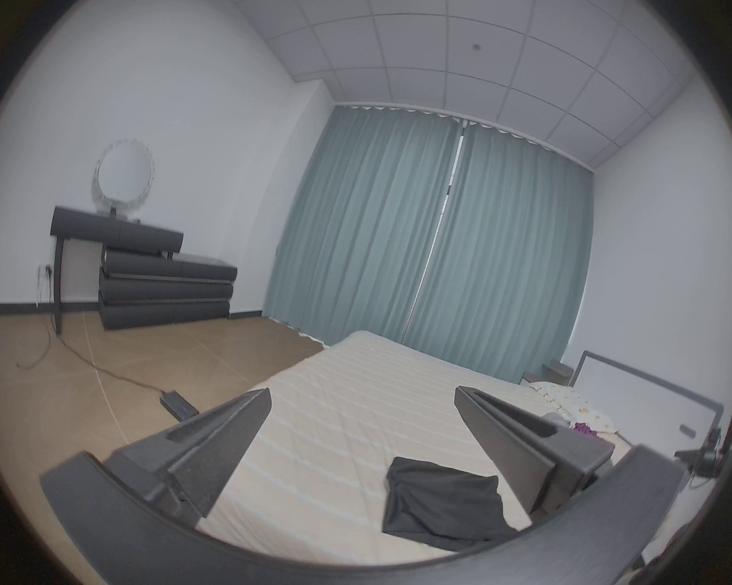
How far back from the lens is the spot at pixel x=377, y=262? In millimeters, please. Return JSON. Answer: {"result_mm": 1920}
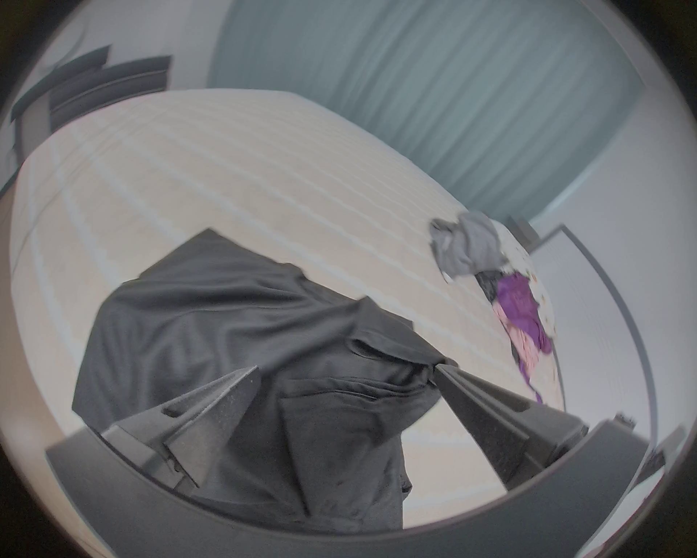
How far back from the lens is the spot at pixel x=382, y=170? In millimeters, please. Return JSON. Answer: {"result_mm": 560}
